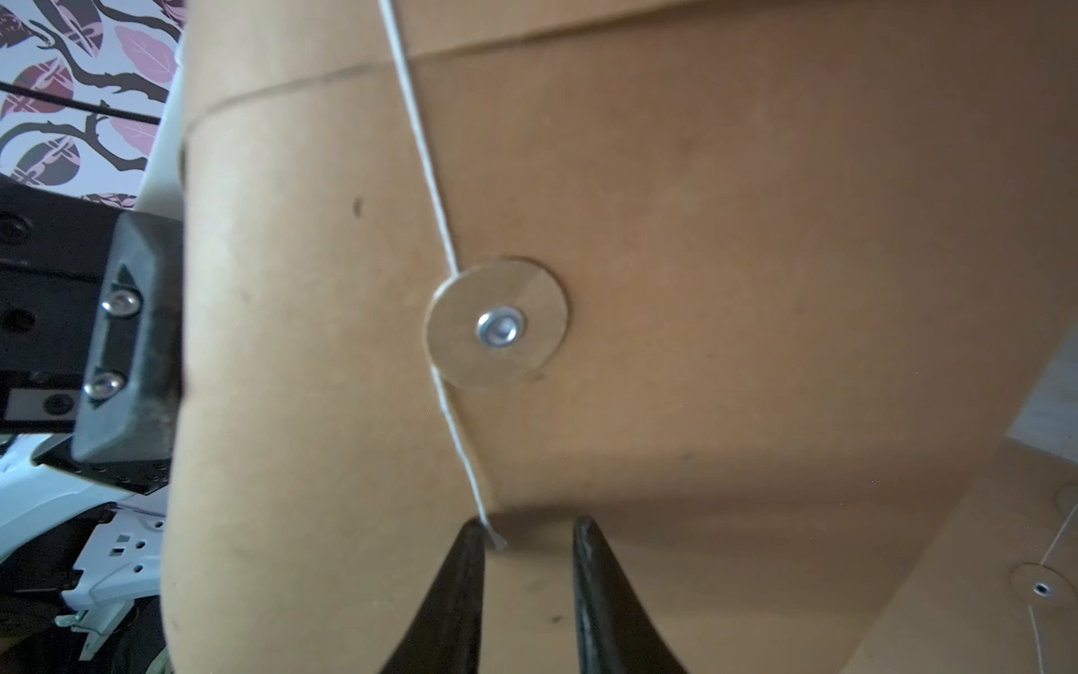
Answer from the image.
**What would you say the width of the round button disc located at [496, 323] is? (in cm)**
2.8 cm.

